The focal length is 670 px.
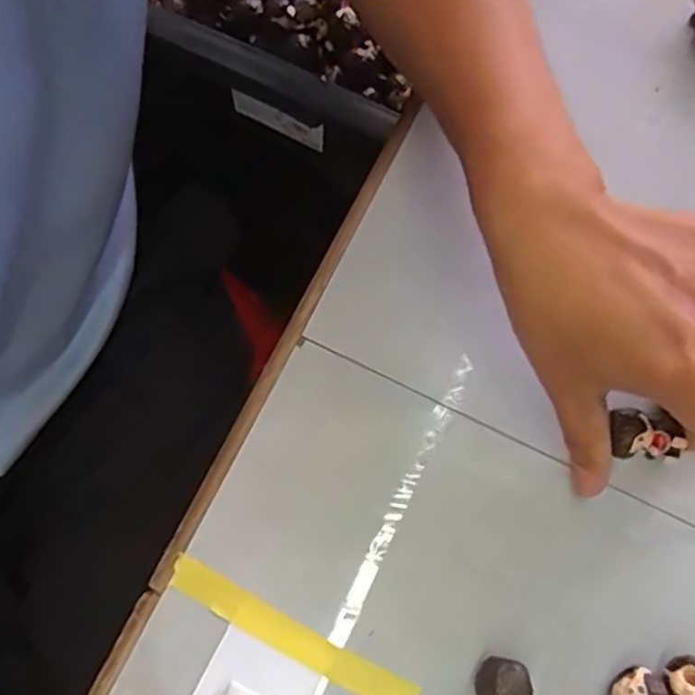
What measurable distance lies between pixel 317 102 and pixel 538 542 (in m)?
0.295

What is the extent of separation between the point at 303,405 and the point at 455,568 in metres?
0.112

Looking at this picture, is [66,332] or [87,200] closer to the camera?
[87,200]

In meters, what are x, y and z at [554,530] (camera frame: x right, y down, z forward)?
(0.105, 0.092, 0.332)

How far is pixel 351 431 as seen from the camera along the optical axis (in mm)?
346

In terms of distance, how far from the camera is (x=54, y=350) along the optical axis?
0.405 metres

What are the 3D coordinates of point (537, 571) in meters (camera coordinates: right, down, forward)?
(0.095, 0.112, 0.329)

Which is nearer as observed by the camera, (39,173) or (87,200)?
(39,173)

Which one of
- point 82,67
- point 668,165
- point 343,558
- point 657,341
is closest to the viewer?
point 657,341

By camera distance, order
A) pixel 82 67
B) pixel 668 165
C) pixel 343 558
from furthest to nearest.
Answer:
pixel 668 165, pixel 343 558, pixel 82 67

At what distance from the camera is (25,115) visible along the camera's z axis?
29.0cm

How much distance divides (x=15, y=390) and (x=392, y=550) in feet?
0.754

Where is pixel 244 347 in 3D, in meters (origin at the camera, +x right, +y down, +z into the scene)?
(-0.072, -0.001, 0.483)

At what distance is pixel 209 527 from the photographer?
1.099ft

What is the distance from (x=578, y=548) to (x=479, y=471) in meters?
0.061

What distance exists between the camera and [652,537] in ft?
1.083

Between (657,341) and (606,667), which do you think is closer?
(657,341)

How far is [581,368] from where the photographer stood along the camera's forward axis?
28.7 cm

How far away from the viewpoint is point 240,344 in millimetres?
482

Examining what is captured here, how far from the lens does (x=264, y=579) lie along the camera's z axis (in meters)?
0.328

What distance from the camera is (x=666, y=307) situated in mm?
261

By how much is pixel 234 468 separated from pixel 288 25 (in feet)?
1.077

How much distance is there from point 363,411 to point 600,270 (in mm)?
141
